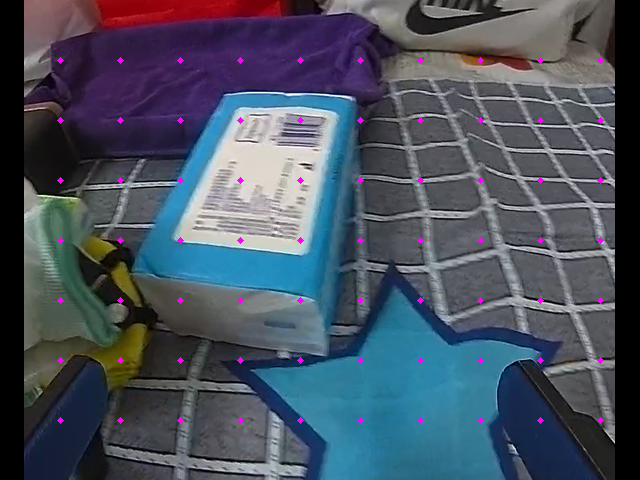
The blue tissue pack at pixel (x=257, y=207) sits 0.22 metres from the camera.
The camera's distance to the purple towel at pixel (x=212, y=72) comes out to 0.43 metres.
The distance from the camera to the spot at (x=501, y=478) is 0.18 metres.
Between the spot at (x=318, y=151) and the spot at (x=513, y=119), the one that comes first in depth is the spot at (x=318, y=151).
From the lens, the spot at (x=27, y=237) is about 0.19 metres away.
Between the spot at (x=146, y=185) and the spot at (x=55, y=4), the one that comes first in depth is the spot at (x=146, y=185).
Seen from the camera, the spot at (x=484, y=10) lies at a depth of 0.42 metres.
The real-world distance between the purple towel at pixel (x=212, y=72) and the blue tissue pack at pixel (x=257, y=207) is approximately 0.27 metres.
